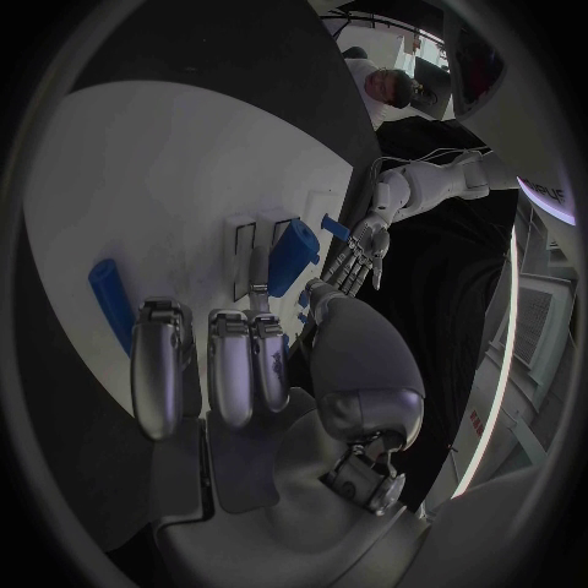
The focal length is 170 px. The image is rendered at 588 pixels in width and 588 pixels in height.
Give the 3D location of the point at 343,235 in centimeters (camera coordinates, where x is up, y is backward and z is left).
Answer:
(6.7, -22.7, -7.8)

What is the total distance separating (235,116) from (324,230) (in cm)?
21.4

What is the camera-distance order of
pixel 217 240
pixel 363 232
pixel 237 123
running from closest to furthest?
pixel 237 123 → pixel 217 240 → pixel 363 232

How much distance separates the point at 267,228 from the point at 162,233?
77 mm

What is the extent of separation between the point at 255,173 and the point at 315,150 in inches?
3.54

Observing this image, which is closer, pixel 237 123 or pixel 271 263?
pixel 237 123

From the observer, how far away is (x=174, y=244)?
81 millimetres

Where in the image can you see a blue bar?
[112, 300]

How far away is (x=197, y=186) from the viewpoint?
0.259ft

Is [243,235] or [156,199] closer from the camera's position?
[156,199]

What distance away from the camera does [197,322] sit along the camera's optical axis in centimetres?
12.3

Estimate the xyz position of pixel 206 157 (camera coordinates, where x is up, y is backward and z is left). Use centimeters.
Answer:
(6.2, -7.5, 4.7)

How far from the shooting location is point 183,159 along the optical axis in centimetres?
6.5

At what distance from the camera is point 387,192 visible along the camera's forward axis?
0.317m

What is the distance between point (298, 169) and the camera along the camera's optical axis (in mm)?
147

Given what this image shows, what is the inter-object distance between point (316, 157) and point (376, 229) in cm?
24.1

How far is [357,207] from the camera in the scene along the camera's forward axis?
16.72 inches

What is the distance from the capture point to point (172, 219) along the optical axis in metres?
0.074

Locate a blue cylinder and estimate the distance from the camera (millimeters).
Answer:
(294, 251), 128 millimeters
